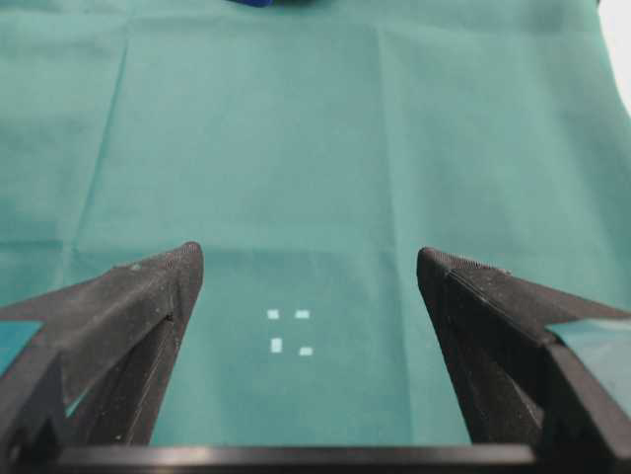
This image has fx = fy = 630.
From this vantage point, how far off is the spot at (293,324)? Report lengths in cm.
44 centimetres
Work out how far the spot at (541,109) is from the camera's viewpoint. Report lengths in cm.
57 centimetres
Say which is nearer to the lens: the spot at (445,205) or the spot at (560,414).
The spot at (560,414)
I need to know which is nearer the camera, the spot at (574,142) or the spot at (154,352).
The spot at (154,352)
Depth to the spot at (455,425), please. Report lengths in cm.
40 centimetres
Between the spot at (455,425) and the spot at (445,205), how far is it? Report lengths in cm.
18 centimetres
